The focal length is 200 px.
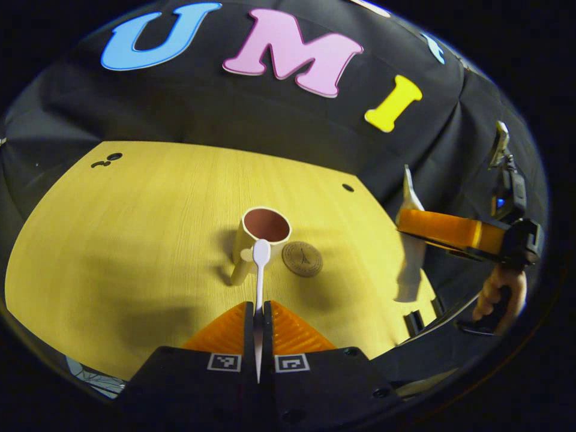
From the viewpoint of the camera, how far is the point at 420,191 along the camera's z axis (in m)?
0.737

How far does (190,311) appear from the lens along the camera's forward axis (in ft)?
0.733

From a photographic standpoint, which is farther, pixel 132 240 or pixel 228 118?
pixel 228 118

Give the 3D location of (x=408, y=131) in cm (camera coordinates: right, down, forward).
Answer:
(50.8, -38.6, 59.9)

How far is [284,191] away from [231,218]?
205 millimetres

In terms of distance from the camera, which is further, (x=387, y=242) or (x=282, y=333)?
(x=387, y=242)

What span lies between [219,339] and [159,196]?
396 millimetres

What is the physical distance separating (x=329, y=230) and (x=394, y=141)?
1.753 feet

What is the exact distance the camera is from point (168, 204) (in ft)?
1.159

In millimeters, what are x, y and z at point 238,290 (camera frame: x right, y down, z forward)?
(-78, 137, 283)

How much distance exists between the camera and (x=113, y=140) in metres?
0.423

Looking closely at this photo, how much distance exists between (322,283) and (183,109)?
0.636 meters

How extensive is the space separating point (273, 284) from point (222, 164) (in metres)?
0.422

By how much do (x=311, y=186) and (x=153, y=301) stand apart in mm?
563

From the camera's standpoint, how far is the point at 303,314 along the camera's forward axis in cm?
29.0

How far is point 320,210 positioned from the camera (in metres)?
0.537

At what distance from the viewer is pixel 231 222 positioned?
0.387m

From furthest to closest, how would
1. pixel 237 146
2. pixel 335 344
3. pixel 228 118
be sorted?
pixel 237 146
pixel 228 118
pixel 335 344

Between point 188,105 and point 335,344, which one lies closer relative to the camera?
point 335,344

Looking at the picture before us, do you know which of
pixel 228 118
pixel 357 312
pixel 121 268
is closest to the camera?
pixel 121 268

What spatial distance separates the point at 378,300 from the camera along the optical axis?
368 millimetres

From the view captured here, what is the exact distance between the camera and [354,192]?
2.365 feet

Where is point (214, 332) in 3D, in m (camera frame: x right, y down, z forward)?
(-0.040, 0.077, 0.086)
